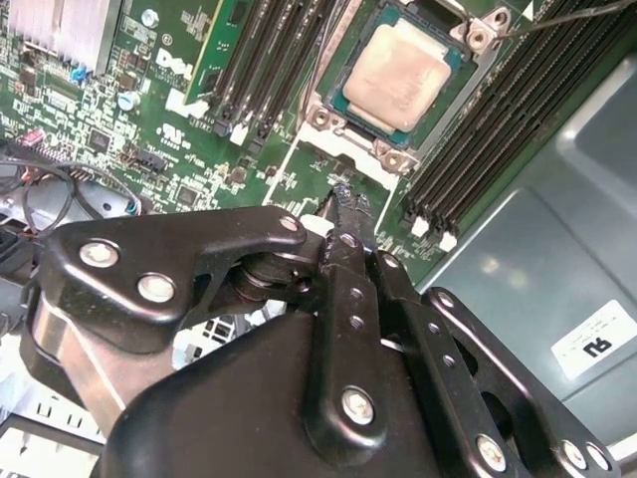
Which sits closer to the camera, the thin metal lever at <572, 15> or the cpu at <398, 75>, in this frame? thin metal lever
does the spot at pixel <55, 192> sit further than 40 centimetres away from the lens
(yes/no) No.
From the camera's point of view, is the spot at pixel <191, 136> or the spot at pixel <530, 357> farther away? spot at pixel <191, 136>
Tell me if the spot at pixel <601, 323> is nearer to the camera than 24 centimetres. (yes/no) Yes.
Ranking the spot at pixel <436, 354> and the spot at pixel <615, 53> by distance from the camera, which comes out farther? spot at pixel <615, 53>
